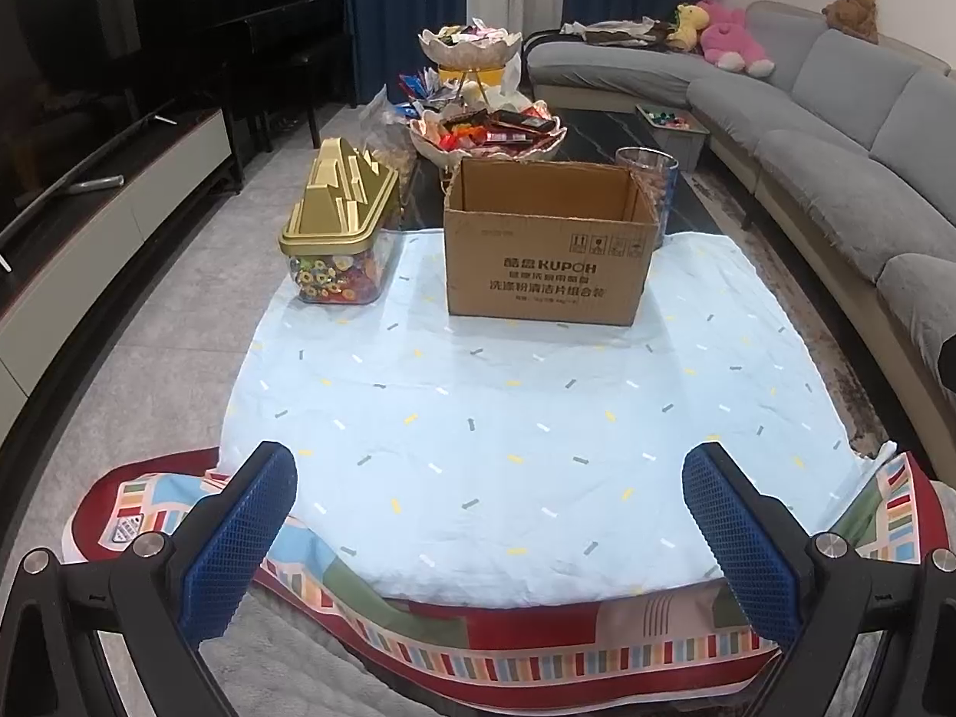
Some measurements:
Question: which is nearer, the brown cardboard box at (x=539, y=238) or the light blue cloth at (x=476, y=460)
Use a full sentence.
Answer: Of the brown cardboard box at (x=539, y=238) and the light blue cloth at (x=476, y=460), nearest the camera position is the light blue cloth.

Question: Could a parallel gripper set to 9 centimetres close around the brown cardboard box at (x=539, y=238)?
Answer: no

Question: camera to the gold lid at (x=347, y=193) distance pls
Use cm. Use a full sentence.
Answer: Looking through the camera, the gold lid at (x=347, y=193) is about 56.6 centimetres away.

